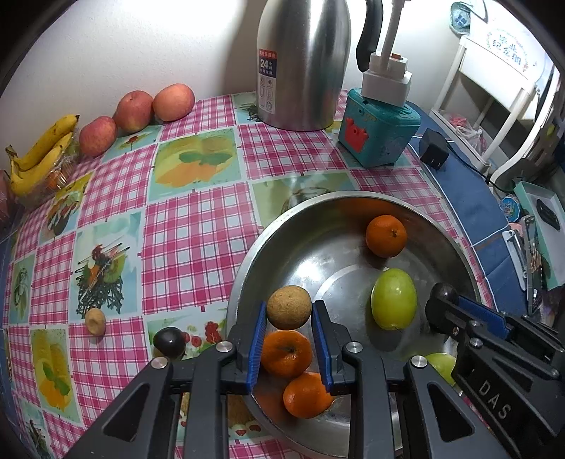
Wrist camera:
Query: If a second camera were placed far out along the first camera's view direction, facing back at it, which object would it see as closer, the steel kettle or the small brown round fruit at (289, 307)?
Result: the steel kettle
Query: If the steel kettle and the dark fruit at (170, 341) traded places in a tray, with the steel kettle moving to where the dark fruit at (170, 341) is, which way in the image would the steel kettle move, left or right?
Result: left
Query: If the box drawn around the dark fruit at (170, 341) is expanded until it covers the small brown round fruit at (289, 307) too, which vertical edge of the box stays where it was, the right or left one?
Result: left
Query: If a waterline drawn on the image rose steadily from its bottom edge, which of the steel kettle or the dark fruit at (170, 341) would it reach last?
Result: the steel kettle
